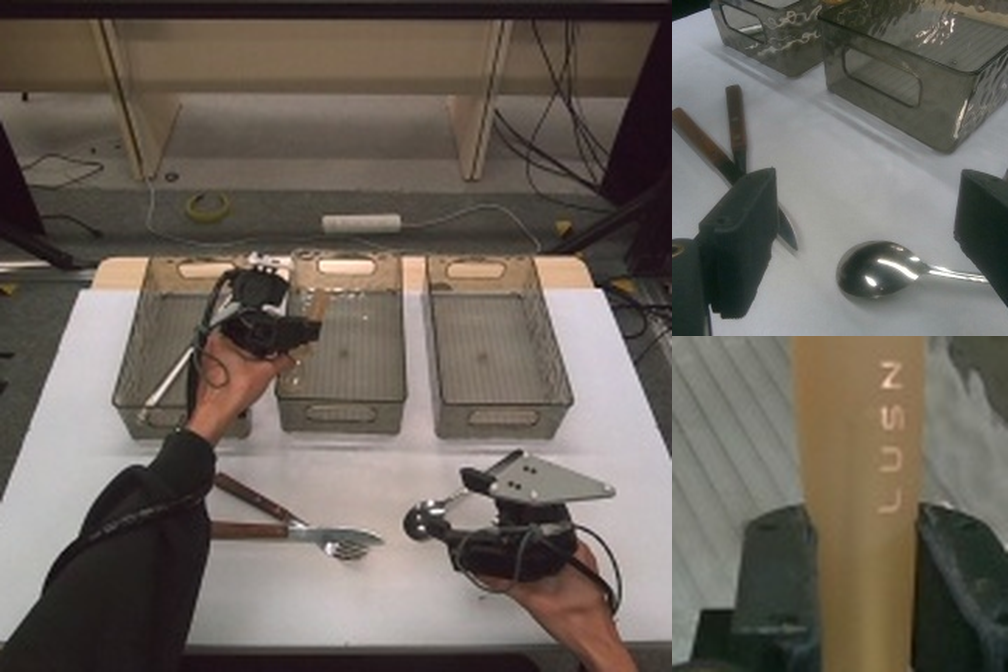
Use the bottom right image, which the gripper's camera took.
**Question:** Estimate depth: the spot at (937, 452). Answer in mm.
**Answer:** Estimated at 272 mm.

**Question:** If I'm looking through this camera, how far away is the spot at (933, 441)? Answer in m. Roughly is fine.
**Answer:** 0.27 m, roughly.

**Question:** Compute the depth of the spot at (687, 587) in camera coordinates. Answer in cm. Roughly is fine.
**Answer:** It's about 23 cm away.

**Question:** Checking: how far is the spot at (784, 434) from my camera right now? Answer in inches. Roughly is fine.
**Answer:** Depth: 11 in.

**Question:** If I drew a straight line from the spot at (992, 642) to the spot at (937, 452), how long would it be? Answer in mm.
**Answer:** About 200 mm apart.

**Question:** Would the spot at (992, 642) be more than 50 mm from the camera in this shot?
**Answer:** Yep.

